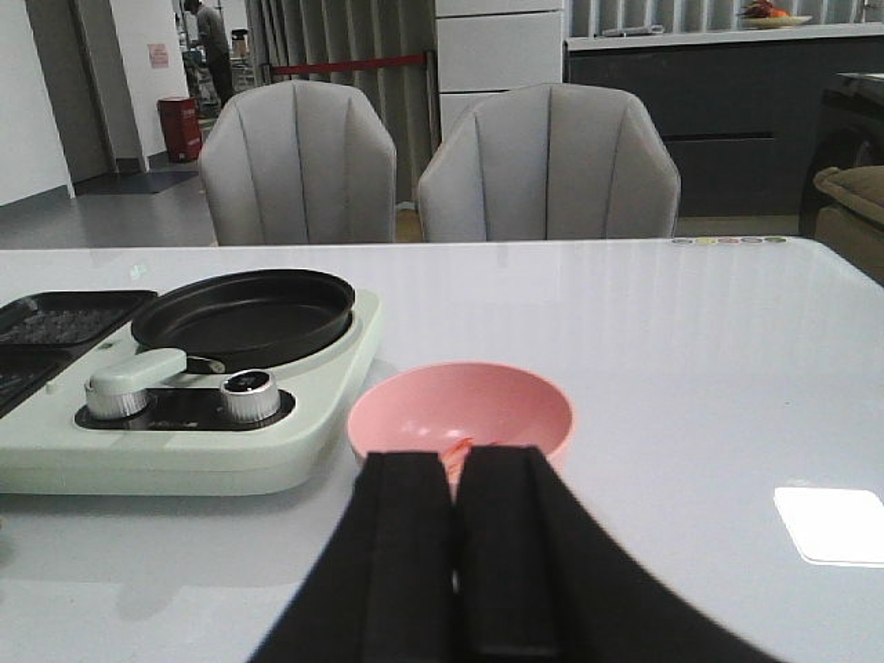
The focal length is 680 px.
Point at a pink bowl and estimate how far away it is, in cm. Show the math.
Pixel: (428, 408)
Endpoints: (353, 408), (574, 418)
Apparent span = sqrt((574 - 353)**2 + (418 - 408)**2) = 221 px
Real span ~ 13.0 cm
Distance from the camera = focal length * real span / apparent span = 680 * 13.0 / 221 = 40.0 cm
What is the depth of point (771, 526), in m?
0.384
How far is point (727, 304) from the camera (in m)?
0.678
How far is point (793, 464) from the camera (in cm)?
43.6
